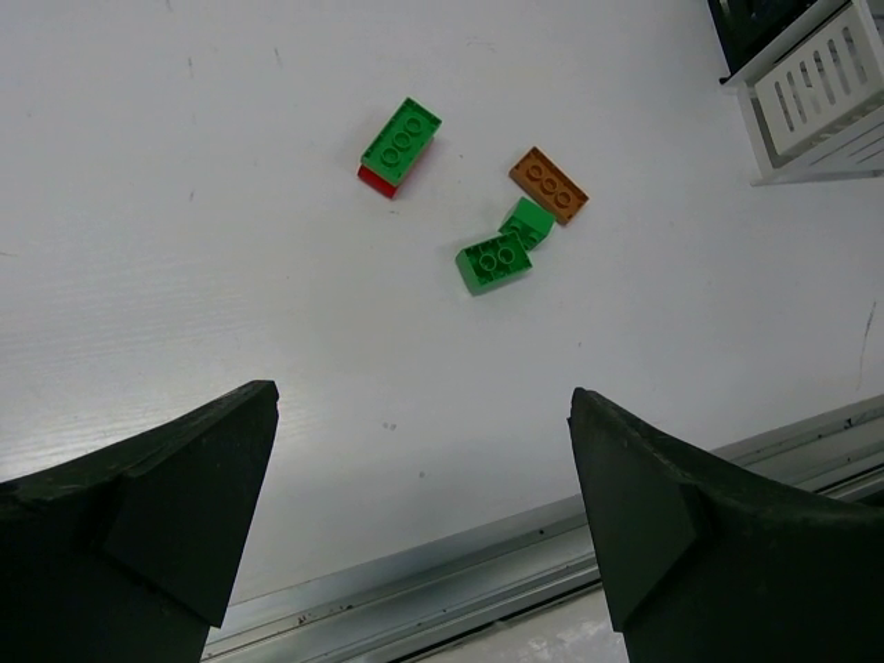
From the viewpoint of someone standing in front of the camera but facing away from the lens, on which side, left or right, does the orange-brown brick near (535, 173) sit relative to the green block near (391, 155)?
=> right
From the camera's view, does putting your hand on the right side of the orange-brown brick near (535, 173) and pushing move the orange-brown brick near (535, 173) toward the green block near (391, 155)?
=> yes
